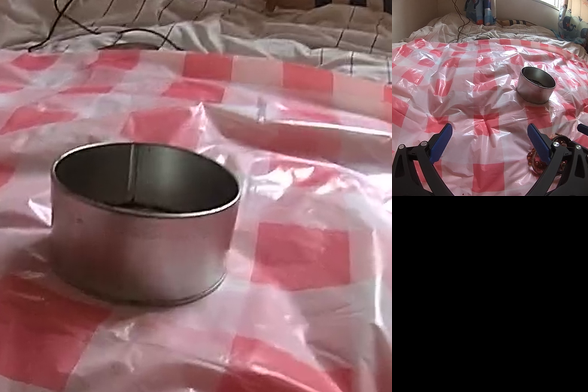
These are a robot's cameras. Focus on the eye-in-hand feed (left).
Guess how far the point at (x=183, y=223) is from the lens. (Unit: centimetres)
20.6 centimetres.

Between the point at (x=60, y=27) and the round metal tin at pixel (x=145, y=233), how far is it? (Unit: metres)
0.648 metres.

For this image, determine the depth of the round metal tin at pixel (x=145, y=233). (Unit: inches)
8.0 inches.

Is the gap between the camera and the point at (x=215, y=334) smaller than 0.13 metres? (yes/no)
No.

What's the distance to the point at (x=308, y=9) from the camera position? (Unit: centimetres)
86.2 centimetres.

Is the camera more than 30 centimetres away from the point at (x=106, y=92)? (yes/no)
Yes.

